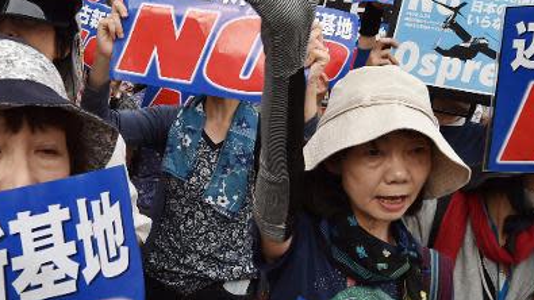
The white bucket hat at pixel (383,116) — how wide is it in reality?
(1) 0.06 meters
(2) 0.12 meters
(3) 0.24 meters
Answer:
3
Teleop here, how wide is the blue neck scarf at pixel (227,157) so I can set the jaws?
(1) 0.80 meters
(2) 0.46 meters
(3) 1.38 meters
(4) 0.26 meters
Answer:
4
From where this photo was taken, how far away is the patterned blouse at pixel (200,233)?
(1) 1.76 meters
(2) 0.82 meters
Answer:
1
